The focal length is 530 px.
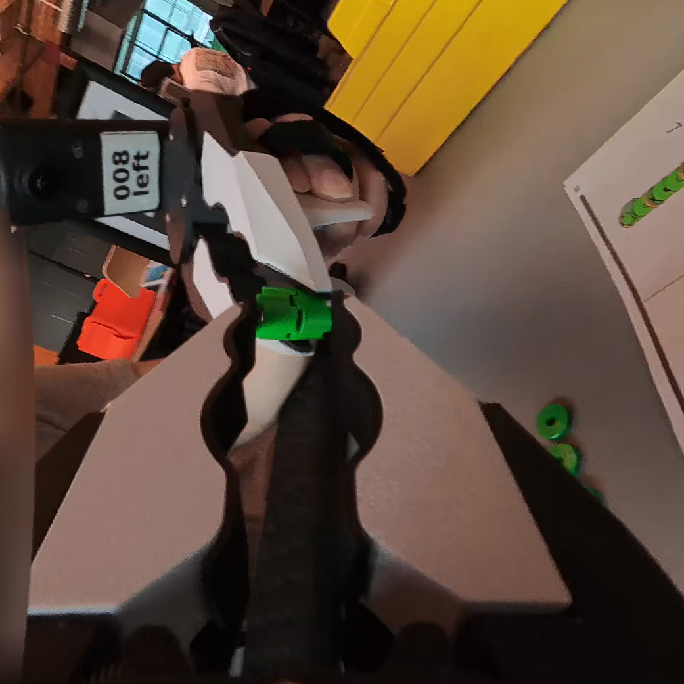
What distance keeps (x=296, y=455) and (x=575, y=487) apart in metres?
0.334

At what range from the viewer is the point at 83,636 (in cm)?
5.8

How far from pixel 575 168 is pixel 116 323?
2.765 metres

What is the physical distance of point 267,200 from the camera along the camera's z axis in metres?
0.167

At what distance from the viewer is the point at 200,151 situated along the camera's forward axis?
0.220 m

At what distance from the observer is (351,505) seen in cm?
7.7

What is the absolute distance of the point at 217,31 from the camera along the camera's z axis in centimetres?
299.2

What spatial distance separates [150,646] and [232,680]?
12 mm

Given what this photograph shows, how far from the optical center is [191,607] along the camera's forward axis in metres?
0.069

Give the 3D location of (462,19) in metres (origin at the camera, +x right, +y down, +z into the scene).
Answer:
(0.078, -0.218, 0.369)

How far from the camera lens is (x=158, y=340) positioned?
108.65 inches

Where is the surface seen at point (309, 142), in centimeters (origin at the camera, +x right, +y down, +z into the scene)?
(-1.4, -7.8, 20.5)

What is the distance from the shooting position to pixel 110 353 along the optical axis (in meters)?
2.756

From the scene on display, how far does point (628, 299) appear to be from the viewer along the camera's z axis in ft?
0.763

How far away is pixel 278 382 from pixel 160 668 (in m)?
0.390

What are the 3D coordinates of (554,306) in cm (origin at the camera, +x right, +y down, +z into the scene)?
(10.0, -1.7, 26.8)
